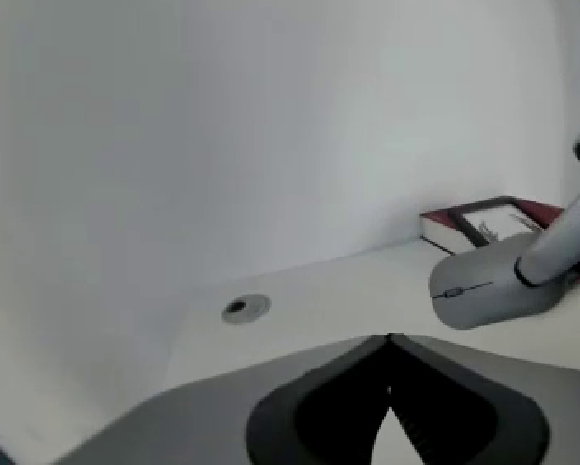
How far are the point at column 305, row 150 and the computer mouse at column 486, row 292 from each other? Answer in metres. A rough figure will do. That's roughly 0.33 m.
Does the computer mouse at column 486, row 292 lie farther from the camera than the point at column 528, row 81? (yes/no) No.
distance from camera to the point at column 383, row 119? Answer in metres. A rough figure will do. It's about 0.38 m away.
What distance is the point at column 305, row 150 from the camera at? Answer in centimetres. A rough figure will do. 39 cm from the camera.
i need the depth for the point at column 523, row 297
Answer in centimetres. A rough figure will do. Somewhere near 11 cm.
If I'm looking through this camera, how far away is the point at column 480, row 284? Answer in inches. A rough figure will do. Around 5 in.
